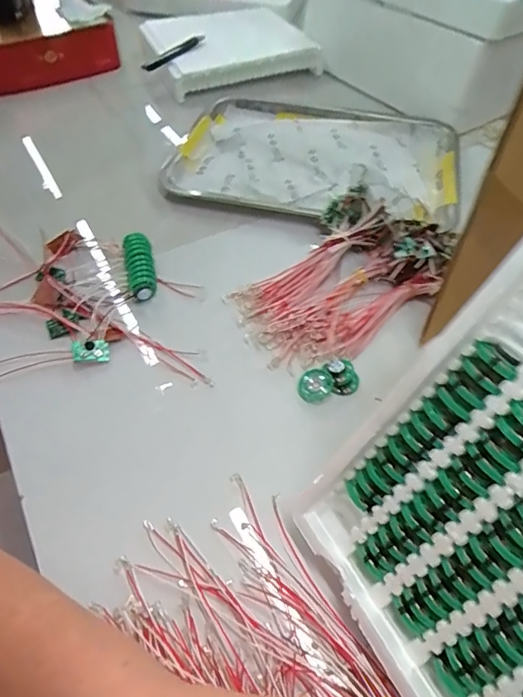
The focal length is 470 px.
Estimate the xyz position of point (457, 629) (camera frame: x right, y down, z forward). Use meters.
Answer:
(0.103, 0.147, 0.247)

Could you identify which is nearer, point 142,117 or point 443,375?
point 443,375

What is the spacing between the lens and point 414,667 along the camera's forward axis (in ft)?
0.849

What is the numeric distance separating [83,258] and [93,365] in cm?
13.8

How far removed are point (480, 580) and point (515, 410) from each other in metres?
0.089

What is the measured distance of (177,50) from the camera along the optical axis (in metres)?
0.707

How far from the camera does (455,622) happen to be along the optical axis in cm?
24.8

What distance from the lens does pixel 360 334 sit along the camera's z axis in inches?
16.84

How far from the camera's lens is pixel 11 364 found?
16.28 inches

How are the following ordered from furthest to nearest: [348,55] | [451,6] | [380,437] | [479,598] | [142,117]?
[142,117] > [348,55] > [451,6] > [380,437] > [479,598]

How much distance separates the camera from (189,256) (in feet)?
1.749

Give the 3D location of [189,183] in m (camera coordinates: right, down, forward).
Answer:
(-0.090, -0.205, 0.585)

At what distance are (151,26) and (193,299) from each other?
0.607m

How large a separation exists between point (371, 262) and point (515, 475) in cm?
27.9

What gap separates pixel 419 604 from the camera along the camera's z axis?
10.30 inches

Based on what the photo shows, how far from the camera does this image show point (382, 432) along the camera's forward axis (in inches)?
11.03

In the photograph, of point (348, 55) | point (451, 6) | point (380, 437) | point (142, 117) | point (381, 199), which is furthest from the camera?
point (142, 117)

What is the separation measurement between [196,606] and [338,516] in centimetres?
10.9

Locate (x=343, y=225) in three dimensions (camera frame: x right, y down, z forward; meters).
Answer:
(0.085, -0.127, 0.486)

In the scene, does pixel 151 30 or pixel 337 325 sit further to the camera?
pixel 151 30

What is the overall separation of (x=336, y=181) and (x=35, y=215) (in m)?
0.409

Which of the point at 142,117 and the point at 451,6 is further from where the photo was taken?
the point at 142,117

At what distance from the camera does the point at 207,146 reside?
62.6 centimetres
